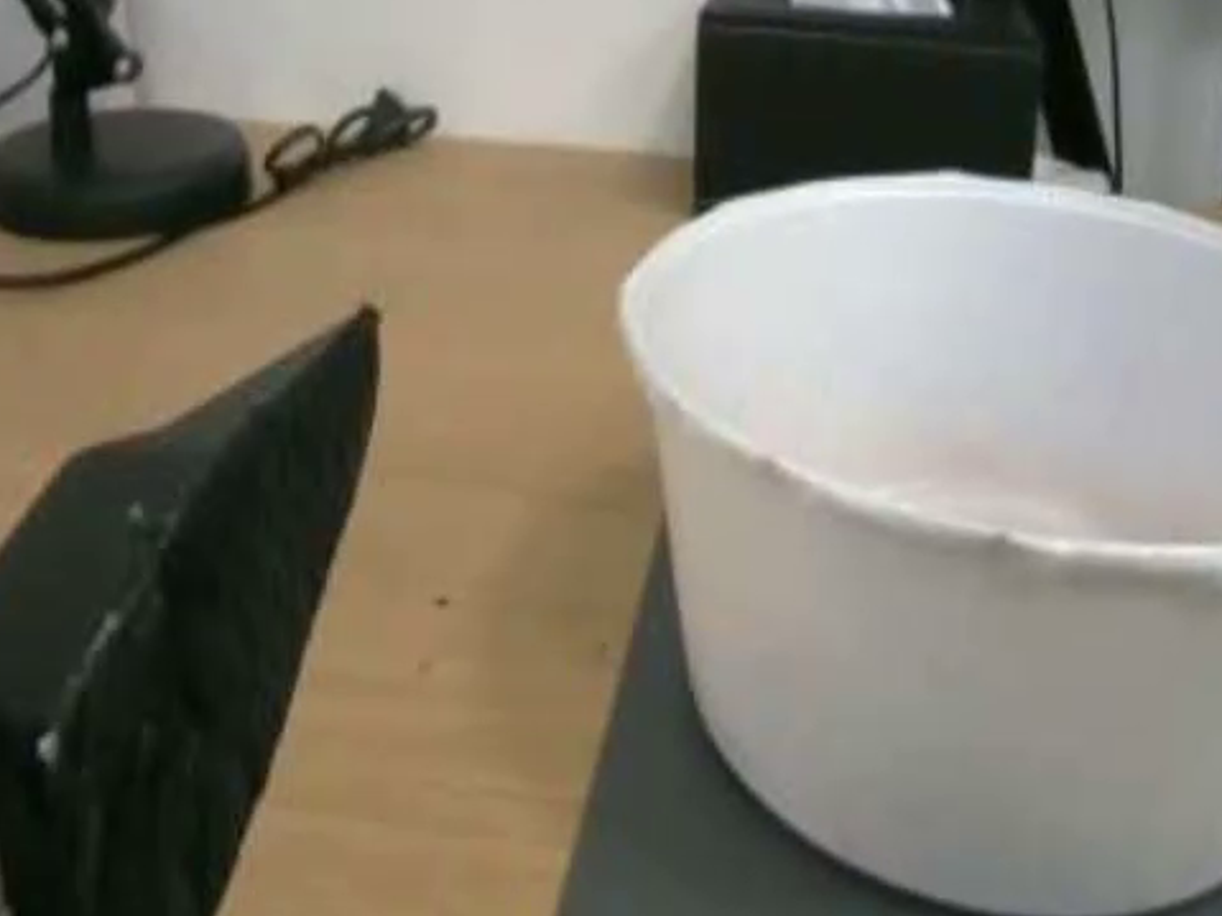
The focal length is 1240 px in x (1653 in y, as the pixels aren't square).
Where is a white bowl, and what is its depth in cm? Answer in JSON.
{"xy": [1024, 572], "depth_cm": 25.7}
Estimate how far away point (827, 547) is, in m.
0.275
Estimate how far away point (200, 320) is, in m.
0.593
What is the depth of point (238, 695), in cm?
9.7
